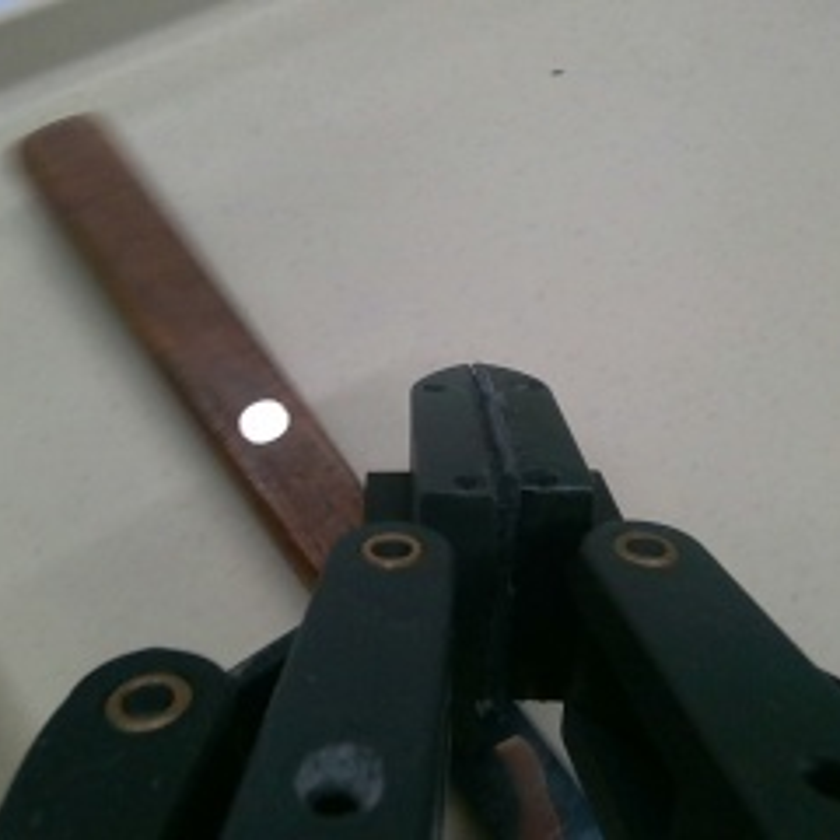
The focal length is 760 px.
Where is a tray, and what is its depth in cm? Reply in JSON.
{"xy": [764, 218], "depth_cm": 14.4}
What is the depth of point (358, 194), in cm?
13.5
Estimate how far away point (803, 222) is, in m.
0.14
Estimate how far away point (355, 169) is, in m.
0.14
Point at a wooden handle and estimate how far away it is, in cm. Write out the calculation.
Location: (295, 477)
Edges: (159, 366), (231, 316)
Apparent size = sqrt((231 - 159)^2 + (366 - 316)^2) = 88 px
True size: about 1.3 cm
Depth = focal length * true size / apparent size = 760 * 1.3 / 88 = 11.2 cm
